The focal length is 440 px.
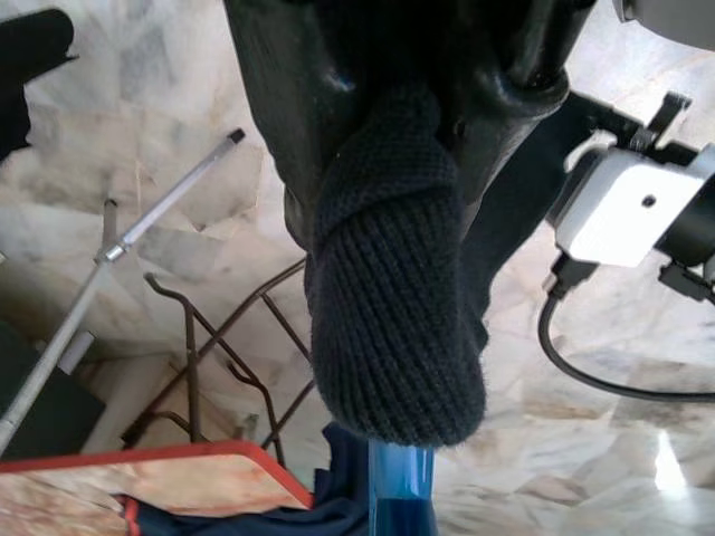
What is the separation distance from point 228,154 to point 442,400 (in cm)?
101.6

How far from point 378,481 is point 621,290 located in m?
1.175

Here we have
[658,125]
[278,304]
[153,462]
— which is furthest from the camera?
[278,304]

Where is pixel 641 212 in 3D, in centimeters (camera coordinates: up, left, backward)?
(2.4, -11.0, -17.4)

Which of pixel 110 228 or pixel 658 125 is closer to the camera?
pixel 658 125

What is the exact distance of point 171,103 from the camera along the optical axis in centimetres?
91.1

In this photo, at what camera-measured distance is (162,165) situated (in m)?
1.009

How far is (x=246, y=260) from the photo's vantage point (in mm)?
1188

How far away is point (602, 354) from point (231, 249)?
1.056 meters

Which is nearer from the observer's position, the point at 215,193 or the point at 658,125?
the point at 658,125

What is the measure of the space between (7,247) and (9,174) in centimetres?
27.2

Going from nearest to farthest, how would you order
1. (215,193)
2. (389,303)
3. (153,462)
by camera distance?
(389,303), (153,462), (215,193)

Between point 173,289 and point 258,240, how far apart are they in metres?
0.336

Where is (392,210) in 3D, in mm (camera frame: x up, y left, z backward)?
(7, -4, -52)

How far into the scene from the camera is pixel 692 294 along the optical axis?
208 mm

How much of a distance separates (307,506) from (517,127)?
0.669 meters

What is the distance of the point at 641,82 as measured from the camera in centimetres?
80.7

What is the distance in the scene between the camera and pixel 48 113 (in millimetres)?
940

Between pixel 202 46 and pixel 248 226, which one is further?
pixel 248 226

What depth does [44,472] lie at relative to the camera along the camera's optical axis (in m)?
0.605

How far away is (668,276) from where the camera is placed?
0.687ft

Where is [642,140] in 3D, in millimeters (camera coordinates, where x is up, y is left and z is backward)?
(57, -120, -189)

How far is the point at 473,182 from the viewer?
69mm
